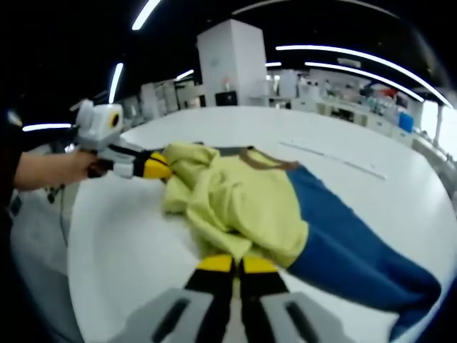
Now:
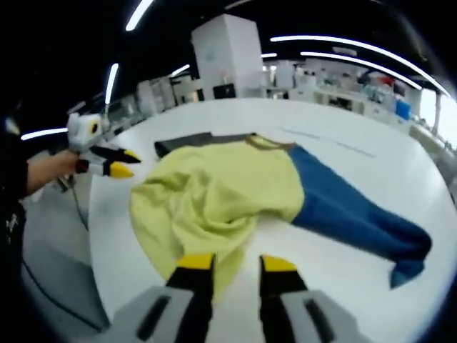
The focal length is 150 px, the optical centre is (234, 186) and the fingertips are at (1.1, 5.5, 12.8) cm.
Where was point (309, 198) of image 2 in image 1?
[311, 235]
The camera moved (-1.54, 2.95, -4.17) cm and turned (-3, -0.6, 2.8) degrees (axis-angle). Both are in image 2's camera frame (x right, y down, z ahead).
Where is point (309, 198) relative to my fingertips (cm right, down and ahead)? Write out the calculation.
Match in image 1: (311, 235)
Lens distortion: too large to triangulate
Estimated depth ≈ 19.4 cm
Right of the camera ≈ 10.6 cm
Down from the camera ≈ 1.7 cm
From the fingertips = (right, down, depth) − fingertips = (10.6, 1.7, 19.4) − (1.1, 5.5, 12.8) = (9.5, -3.8, 6.6) cm
If I closed now, would that point be between the fingertips? no
